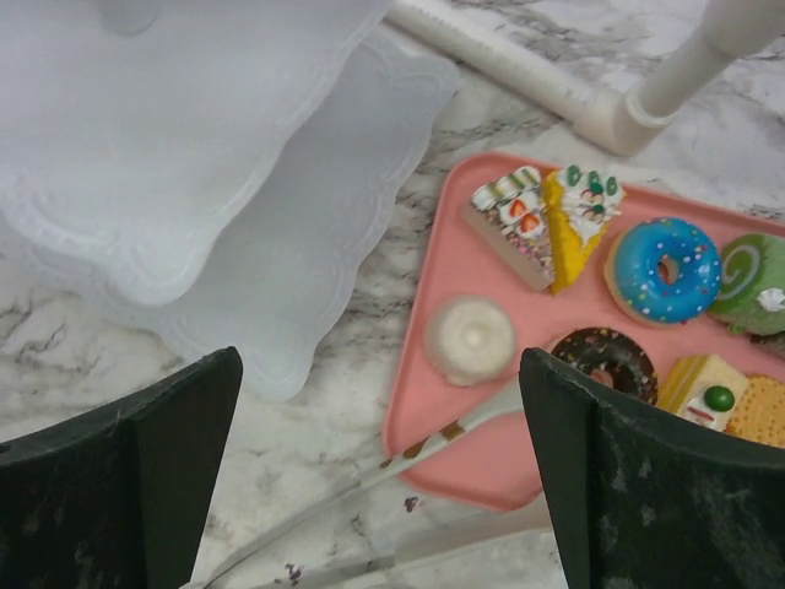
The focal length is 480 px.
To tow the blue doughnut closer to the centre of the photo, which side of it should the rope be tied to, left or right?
left

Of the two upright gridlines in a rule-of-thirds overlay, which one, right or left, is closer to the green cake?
right

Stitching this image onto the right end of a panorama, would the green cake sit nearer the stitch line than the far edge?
no

